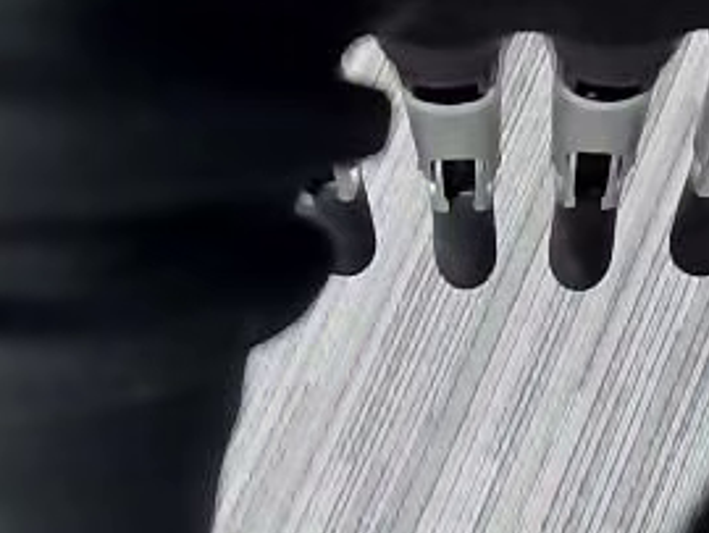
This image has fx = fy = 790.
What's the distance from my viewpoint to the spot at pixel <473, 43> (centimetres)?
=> 9.1
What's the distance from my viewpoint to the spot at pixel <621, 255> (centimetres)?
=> 60.5
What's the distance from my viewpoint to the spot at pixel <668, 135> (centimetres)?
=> 63.0
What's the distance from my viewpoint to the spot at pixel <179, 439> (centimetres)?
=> 6.6
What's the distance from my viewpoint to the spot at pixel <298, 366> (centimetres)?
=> 68.9
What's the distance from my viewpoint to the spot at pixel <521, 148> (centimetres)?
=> 68.3
